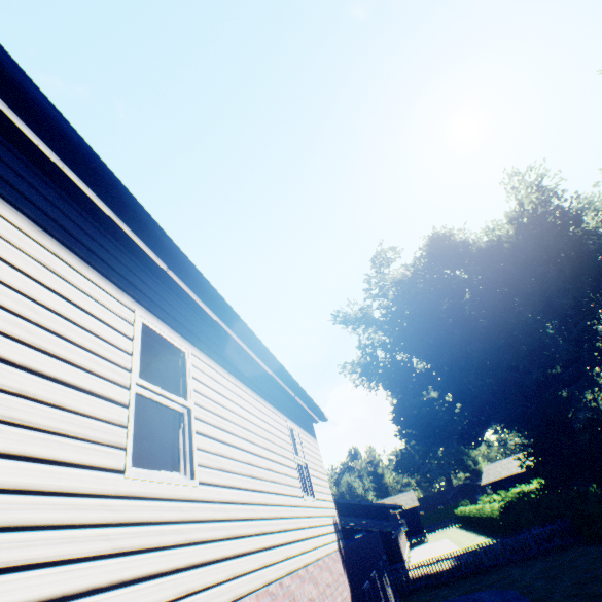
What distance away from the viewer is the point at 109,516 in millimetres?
2232

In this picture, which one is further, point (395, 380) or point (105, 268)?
point (395, 380)

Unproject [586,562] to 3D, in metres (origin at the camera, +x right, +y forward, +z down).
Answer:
(13.21, 15.29, 12.12)

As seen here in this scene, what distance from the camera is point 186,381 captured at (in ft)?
12.7

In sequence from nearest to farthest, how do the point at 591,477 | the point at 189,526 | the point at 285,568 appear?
the point at 189,526, the point at 285,568, the point at 591,477

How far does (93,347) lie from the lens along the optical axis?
2640mm

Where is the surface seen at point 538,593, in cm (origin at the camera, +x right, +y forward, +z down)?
(957, 1330, 1177)

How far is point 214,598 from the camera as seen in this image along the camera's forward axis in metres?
2.94

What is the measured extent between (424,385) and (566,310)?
14.1 metres

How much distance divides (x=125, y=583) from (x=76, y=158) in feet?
10.4

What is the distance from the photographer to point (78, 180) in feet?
9.76

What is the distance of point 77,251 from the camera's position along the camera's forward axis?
287 cm

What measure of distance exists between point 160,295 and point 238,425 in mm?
2186

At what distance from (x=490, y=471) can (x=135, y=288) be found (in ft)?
197

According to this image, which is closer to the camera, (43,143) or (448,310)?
(43,143)

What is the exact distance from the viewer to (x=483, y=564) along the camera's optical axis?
1991cm

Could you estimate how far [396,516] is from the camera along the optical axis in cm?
3958

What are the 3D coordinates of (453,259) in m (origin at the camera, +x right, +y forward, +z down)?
(14.35, 30.92, -3.87)

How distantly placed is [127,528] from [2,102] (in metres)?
3.22

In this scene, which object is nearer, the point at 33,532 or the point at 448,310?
the point at 33,532

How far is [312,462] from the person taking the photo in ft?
27.4

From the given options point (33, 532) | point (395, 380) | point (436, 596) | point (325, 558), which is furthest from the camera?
point (395, 380)

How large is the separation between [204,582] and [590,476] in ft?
111
